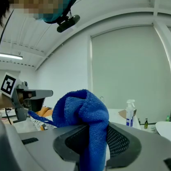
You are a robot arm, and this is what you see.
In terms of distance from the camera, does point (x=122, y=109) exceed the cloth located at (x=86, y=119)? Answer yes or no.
yes
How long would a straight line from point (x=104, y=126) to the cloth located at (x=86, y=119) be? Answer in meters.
I'd say 0.030 m.
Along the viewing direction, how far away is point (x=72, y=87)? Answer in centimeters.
Close to 144.3 cm.
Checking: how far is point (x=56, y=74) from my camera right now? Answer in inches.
Depth: 76.8 in.
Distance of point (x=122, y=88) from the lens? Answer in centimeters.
I'd estimate 95.2 cm.
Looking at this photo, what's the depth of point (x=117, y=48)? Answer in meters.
That's 1.052 m.
